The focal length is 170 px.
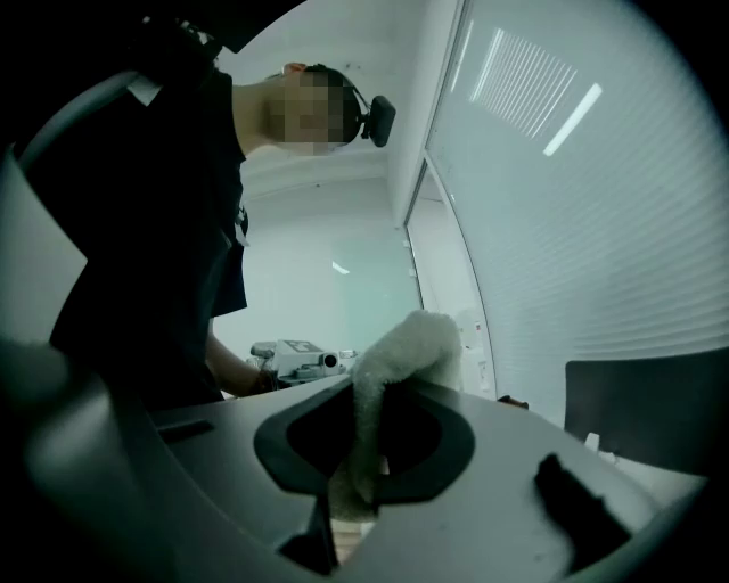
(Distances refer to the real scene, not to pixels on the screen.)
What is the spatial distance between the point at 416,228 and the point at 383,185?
850 mm

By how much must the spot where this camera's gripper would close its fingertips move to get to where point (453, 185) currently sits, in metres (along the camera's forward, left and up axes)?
(0.654, -0.467, 0.605)

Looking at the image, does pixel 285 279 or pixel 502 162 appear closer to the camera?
pixel 502 162

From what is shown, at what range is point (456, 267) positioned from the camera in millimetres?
1752

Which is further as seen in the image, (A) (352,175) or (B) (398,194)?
(A) (352,175)

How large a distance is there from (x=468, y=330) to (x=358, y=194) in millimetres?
2183

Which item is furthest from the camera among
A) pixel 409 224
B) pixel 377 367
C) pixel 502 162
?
pixel 409 224

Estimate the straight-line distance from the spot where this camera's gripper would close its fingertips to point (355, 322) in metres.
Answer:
1.70

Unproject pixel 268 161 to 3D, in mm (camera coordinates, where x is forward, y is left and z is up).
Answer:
(1778, 1291, 1715)

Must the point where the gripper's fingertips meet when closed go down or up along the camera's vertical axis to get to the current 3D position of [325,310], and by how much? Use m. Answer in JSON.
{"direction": "down", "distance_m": 0.165}

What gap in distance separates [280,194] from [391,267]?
80.13 inches

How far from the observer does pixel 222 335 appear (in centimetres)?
190.4

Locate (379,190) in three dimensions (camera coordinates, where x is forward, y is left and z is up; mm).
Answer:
(2141, -190, 1357)

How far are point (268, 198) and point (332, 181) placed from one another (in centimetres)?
104.3

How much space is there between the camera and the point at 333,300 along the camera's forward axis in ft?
6.13

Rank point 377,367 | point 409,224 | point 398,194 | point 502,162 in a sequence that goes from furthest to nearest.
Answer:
1. point 409,224
2. point 398,194
3. point 502,162
4. point 377,367

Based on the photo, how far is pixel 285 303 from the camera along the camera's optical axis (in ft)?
6.29

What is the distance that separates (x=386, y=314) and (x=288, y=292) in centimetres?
116.8

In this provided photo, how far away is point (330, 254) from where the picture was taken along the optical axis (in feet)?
6.54

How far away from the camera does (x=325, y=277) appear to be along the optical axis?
1.94 meters

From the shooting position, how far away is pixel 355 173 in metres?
2.14

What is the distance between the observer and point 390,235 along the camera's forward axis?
77.14 inches

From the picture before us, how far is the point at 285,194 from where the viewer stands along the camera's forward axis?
226.3cm

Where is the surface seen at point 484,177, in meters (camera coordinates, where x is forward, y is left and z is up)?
(0.535, -0.476, 0.456)

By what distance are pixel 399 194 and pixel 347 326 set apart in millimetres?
1515

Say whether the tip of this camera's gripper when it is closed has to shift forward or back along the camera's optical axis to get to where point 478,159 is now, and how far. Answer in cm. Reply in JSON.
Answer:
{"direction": "forward", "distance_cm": 42.8}
